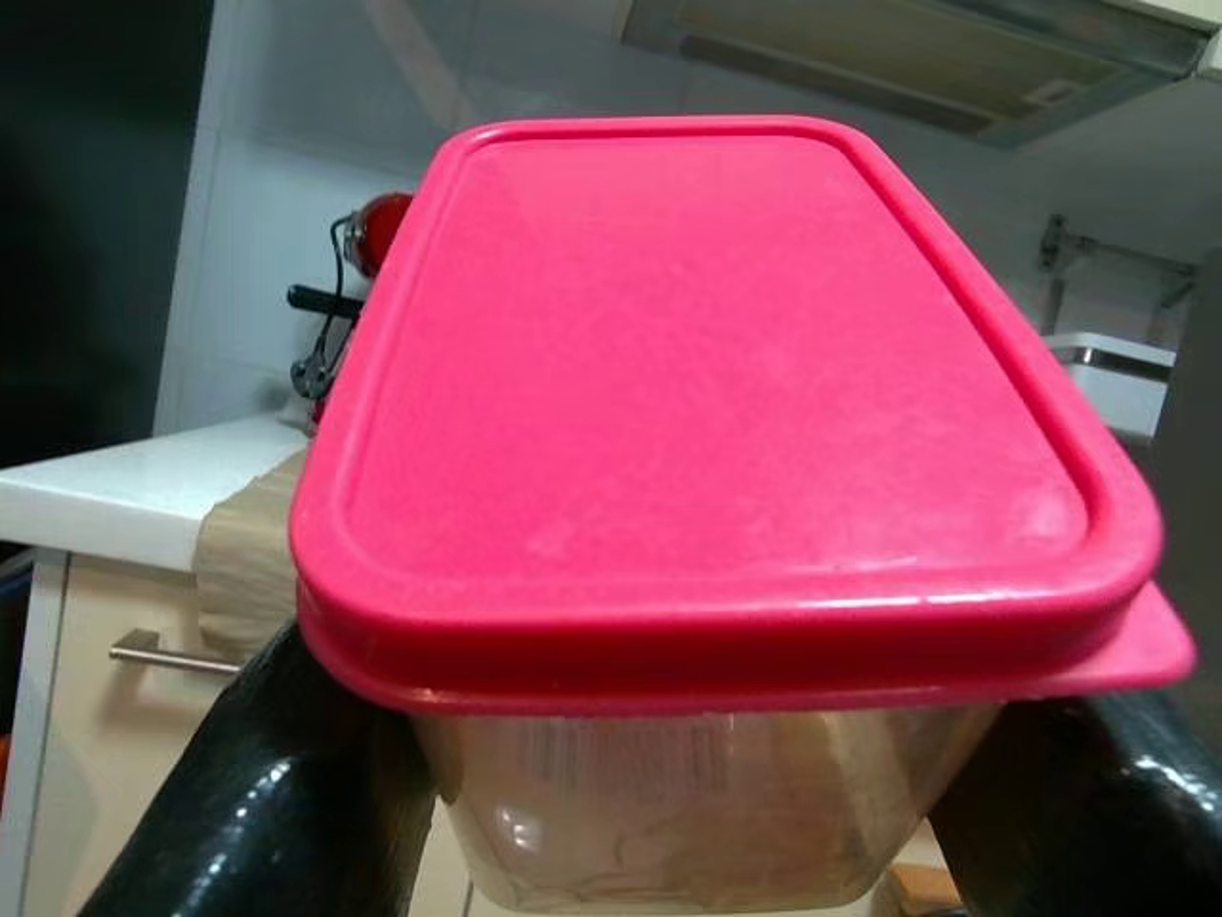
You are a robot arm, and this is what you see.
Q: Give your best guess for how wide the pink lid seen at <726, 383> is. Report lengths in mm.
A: 59 millimetres.
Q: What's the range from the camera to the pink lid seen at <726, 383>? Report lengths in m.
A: 0.062 metres.
